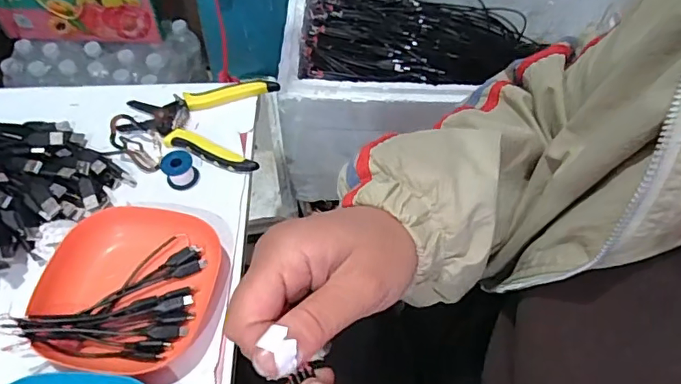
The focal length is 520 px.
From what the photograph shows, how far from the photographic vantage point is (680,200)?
20.0cm

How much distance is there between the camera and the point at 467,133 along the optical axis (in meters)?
0.301

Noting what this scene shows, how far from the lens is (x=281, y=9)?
89.7 centimetres

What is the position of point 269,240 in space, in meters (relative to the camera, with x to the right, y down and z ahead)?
(-0.033, 0.022, 0.240)

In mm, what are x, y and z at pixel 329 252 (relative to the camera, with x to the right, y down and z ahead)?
(-5, 28, 240)

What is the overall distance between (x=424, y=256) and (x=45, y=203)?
34.4 cm

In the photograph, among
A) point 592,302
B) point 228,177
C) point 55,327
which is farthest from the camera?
point 228,177

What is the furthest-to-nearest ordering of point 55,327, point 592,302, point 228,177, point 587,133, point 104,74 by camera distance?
point 104,74, point 228,177, point 55,327, point 587,133, point 592,302

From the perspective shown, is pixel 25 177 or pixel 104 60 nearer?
pixel 25 177

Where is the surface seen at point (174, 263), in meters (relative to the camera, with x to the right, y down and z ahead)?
(-0.143, 0.062, 0.445)

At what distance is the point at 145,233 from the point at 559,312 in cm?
33.7

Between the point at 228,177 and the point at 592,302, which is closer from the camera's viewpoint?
the point at 592,302

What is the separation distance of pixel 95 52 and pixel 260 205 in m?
0.453

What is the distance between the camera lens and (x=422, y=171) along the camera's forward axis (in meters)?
0.274

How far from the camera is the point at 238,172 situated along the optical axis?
503 millimetres

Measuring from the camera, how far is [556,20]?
2.891 ft

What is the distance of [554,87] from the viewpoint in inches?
13.87

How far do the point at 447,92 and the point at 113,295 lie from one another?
41.0cm

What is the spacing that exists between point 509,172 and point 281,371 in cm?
18.9

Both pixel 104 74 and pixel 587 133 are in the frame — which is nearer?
pixel 587 133

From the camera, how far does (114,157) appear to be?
516 mm

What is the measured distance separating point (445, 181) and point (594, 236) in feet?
0.256

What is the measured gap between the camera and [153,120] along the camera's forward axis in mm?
537
